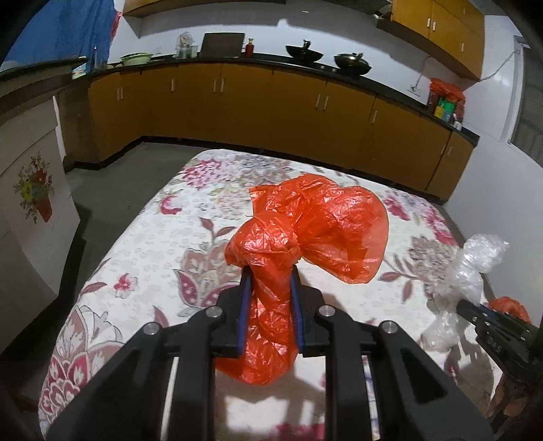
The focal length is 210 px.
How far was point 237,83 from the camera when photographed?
1.236 m

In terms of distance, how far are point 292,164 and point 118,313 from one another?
35.1 centimetres

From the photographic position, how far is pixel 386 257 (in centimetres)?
23.5

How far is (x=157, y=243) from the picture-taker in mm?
200

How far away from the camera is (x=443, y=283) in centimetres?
20.9

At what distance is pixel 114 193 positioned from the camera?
1.012 m

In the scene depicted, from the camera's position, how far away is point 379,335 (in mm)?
61

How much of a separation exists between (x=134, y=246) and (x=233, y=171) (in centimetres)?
19.9

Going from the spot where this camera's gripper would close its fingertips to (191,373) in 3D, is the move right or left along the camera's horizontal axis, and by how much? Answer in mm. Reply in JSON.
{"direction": "left", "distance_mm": 23}

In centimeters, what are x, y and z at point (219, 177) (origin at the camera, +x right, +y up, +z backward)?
(-7.9, 6.9, -31.5)

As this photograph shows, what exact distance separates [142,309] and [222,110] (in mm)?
1553

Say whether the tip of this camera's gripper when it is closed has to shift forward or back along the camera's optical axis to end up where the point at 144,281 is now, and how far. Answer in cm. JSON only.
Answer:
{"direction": "forward", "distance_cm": 3.2}

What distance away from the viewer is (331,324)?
6.9 cm

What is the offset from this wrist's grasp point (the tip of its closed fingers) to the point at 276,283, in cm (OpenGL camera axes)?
(0.4, 0.3, 2.8)

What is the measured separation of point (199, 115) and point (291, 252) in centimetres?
165.1

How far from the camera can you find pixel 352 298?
186 mm

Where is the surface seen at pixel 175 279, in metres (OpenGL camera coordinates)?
(-0.087, -0.053, -0.173)

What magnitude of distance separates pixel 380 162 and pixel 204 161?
1.552 m

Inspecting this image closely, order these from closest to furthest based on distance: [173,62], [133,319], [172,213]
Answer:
[133,319] → [172,213] → [173,62]

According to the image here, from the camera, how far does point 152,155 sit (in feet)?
4.633

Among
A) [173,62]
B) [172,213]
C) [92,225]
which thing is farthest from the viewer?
[173,62]

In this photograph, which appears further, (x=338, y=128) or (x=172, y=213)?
(x=338, y=128)

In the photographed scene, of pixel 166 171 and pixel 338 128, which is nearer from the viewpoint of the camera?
pixel 166 171

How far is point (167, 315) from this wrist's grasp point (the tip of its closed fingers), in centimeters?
9.6

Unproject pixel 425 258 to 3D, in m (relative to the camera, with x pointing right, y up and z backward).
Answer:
(0.233, -0.055, -0.245)

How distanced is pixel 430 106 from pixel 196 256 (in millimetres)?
2362

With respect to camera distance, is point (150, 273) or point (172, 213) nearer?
point (150, 273)
